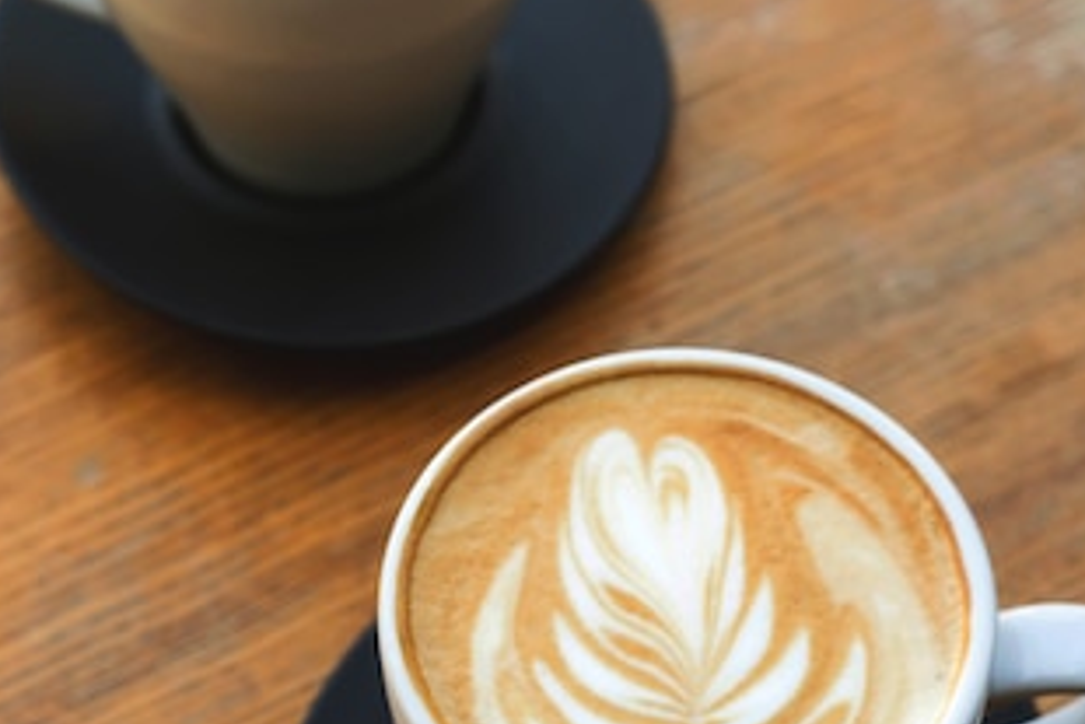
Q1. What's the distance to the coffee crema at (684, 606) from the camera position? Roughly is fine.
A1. About 643 mm from the camera.

